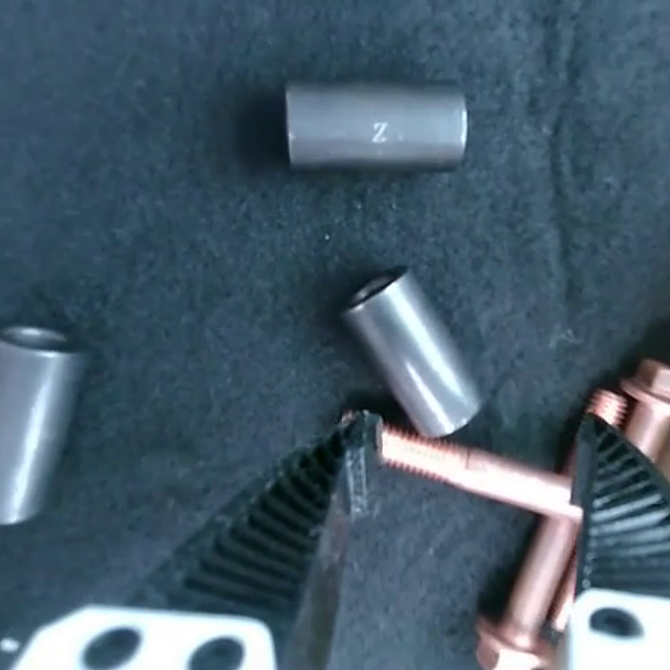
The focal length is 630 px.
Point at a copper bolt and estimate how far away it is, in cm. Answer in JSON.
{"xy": [462, 468], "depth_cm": 16.2}
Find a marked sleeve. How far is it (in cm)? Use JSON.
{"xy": [376, 126], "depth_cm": 13.4}
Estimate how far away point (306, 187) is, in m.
0.150
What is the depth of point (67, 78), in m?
0.132
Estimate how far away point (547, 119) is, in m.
0.166
